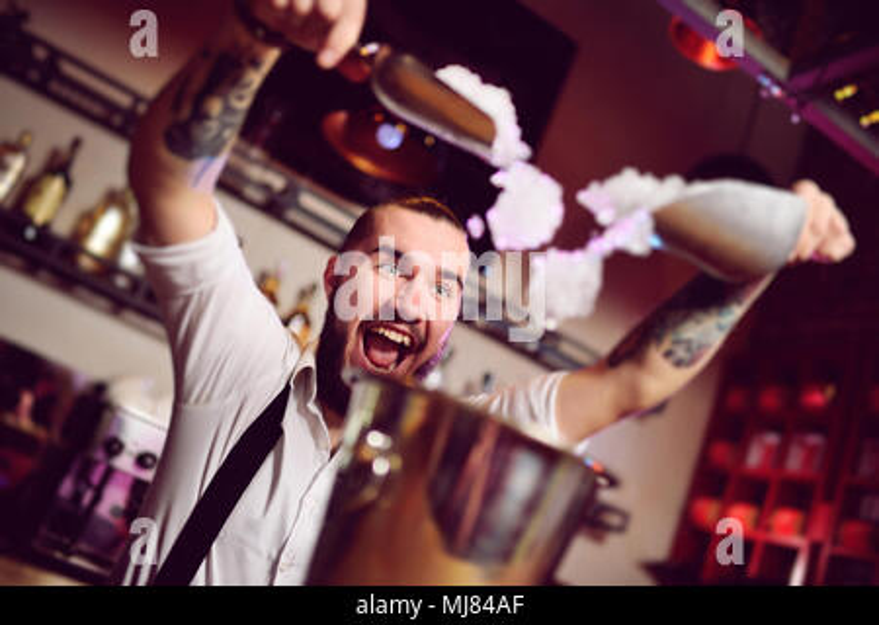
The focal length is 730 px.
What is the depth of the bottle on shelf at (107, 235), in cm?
254.7
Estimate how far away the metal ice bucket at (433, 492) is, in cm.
46.1
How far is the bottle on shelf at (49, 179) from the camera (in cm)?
249.0
